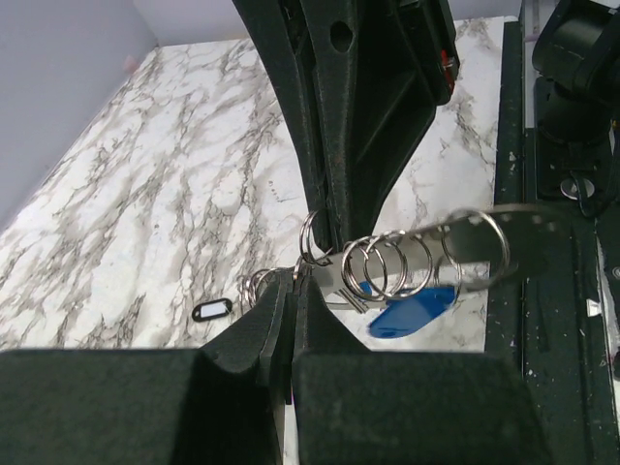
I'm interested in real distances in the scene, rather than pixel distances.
How much is the distance from pixel [283, 311] to pixel [257, 441]? Tell me briefly. Somewhere around 1.7 inches.
From this vantage point, how far off is pixel [479, 342]? Tell me briefly. 13.2 inches or so.
What's the camera depth reading for pixel [15, 400]? Tell me briefly. Around 1.2 inches.
How far off is pixel [147, 321] from whoever took this picture? Tell me briefly. 17.1 inches, roughly.
